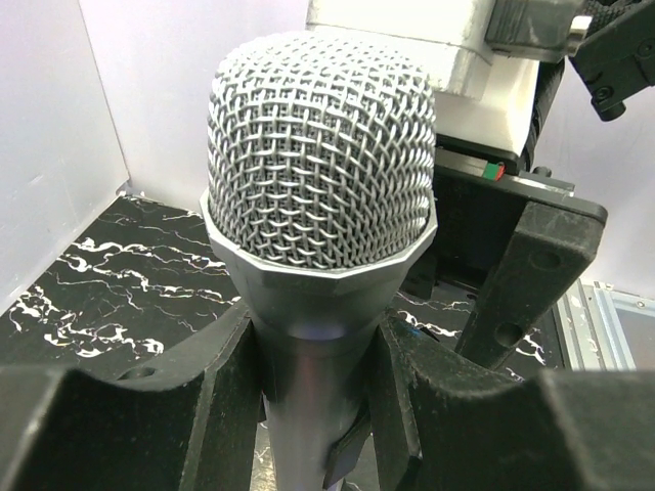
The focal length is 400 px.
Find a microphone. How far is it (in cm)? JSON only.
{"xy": [317, 204], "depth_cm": 6.6}
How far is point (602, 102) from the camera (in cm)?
16.0
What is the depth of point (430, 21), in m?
0.08
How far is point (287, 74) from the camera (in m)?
0.07
